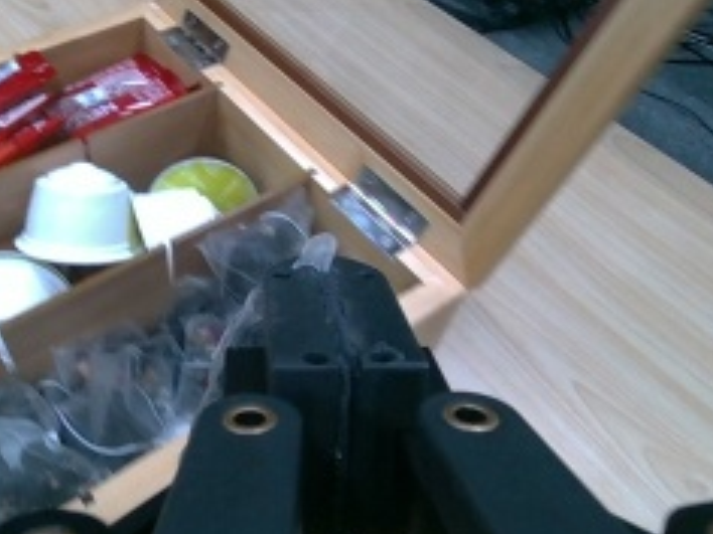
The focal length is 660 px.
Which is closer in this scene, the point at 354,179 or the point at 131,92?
the point at 354,179

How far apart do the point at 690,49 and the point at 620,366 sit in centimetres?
171.1

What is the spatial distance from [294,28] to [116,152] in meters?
0.101

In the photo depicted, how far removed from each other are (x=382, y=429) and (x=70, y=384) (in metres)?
0.185

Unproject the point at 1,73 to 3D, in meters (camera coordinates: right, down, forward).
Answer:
(-0.162, -0.089, 0.280)

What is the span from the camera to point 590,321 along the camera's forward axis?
0.349 meters

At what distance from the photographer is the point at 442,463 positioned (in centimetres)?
6.6

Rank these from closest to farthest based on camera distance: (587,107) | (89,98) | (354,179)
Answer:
1. (587,107)
2. (354,179)
3. (89,98)

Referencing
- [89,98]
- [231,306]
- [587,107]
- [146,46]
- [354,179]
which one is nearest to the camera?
[587,107]

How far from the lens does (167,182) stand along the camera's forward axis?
0.932 ft

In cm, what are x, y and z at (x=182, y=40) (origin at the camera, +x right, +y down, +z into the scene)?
(-8.7, -11.4, 31.9)

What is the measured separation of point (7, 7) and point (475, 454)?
0.487 meters

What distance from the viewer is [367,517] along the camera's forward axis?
0.265 ft

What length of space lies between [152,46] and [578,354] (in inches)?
10.35

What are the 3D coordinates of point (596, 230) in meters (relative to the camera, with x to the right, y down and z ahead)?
(0.132, -0.021, 0.389)

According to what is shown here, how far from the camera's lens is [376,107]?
284 millimetres

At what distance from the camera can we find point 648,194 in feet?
1.364

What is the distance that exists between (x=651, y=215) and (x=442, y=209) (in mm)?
202

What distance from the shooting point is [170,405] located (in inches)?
9.05

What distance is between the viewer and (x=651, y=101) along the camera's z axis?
1.612m

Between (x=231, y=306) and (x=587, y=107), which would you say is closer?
(x=587, y=107)

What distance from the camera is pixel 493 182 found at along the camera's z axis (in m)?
0.241

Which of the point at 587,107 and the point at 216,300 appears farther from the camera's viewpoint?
the point at 216,300
